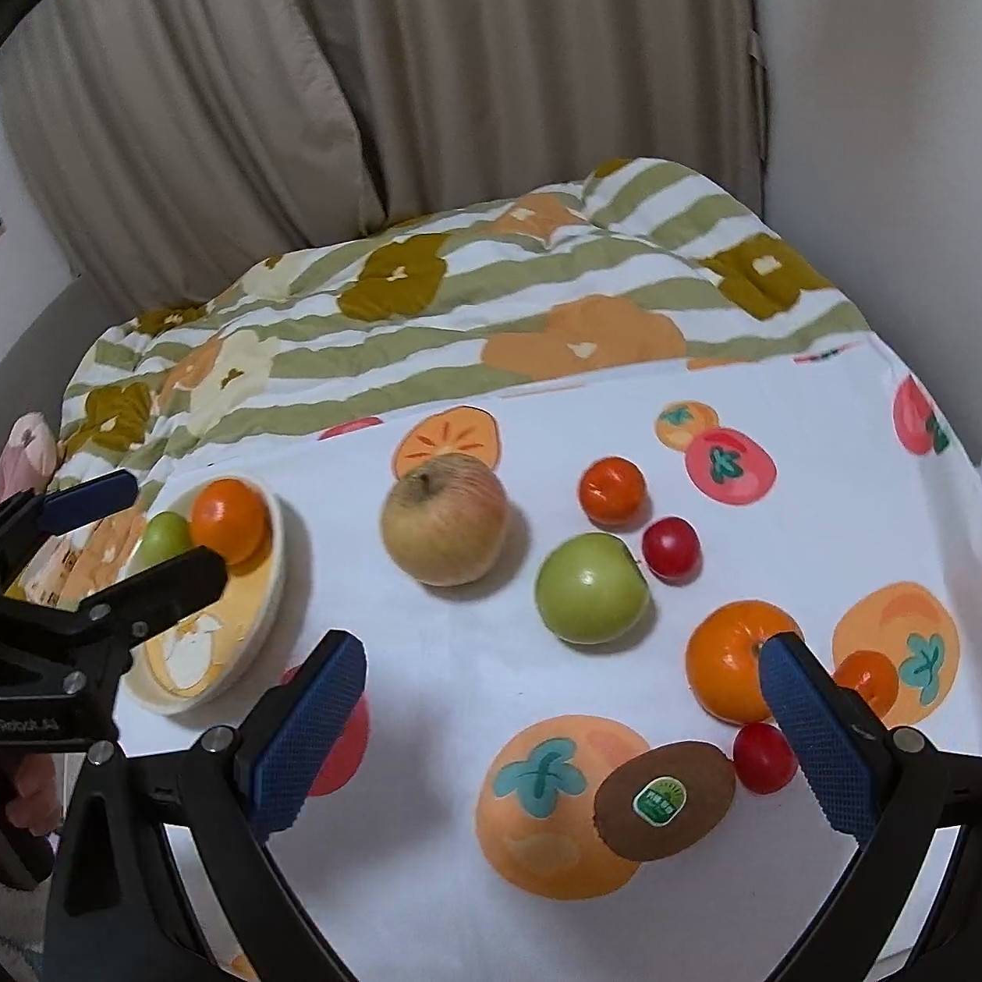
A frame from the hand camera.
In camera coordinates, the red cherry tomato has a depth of 9.6in.
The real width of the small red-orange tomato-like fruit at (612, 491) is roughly 1.5in.
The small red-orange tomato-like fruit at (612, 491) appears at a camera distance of 10.3in.
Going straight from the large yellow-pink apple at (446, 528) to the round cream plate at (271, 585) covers 5.0in.
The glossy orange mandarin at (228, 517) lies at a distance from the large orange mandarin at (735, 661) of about 12.5in.
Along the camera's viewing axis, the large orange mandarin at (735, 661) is 7.3in out.
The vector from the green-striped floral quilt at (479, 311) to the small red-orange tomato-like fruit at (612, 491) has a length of 23.2in.
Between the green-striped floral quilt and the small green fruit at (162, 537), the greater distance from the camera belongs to the green-striped floral quilt.
